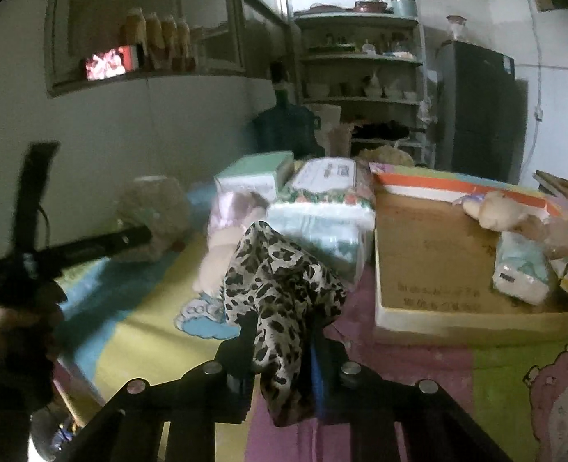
1. How far is point 423,143 from where the picture was taken? Give it in metres. Roughly is fine. Leave out the unit.
1.8
2. Tell me how far into the scene point 389,70 sits, measured from the camera. Give it in metres. Roughly is fine. Leave out the unit.
1.7
3. Depth of point 432,83 from the viewer? Give it in metres. Roughly is fine. Leave out the unit.
1.7
4. I need to know: is point 369,45 nearer the camera than point 211,382 is? Answer yes or no.
no
5. Which would the camera see as farther away: point 465,115 or point 362,78?
point 362,78
